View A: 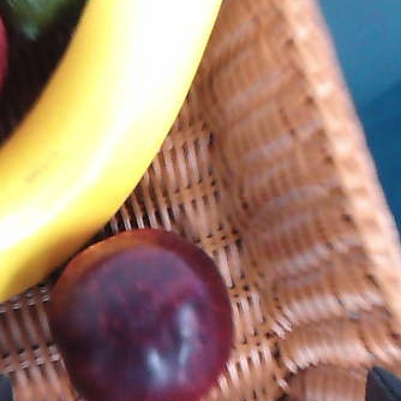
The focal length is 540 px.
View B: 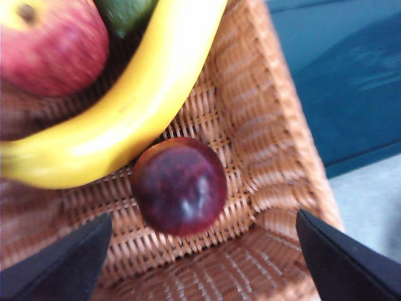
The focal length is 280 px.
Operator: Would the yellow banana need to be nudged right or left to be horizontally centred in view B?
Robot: Right
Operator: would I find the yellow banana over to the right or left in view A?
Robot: Left
